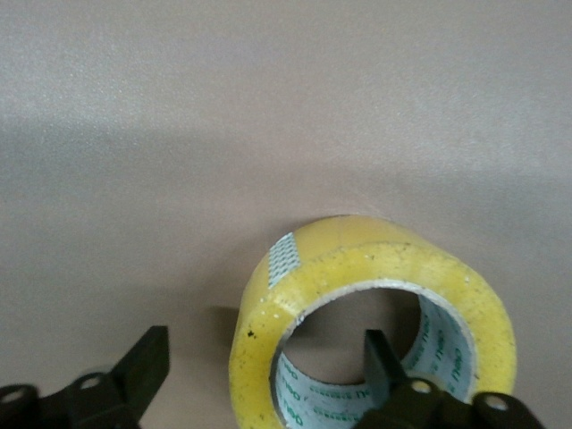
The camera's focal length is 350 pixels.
Input: What's the as-the-crow-flies distance from the tape at (357, 255) to the surface at (463, 345) in cm?
Output: around 5.8 cm
Input: I want to know how far the surface at (85, 323) is from the surface at (471, 262). (Unit: cm)
Output: around 18.8 cm
Input: depth from camera for the tape at (357, 255)
(Unit: cm)
Output: around 11.5 cm
Input: what depth is the surface at (350, 54) at
(Unit: cm)
Output: around 14.7 cm
Input: Camera distance of the surface at (471, 262) in cm?
Output: around 16.7 cm
Input: In this picture, how far from the camera is the surface at (72, 171) in cm?
Output: around 15.1 cm
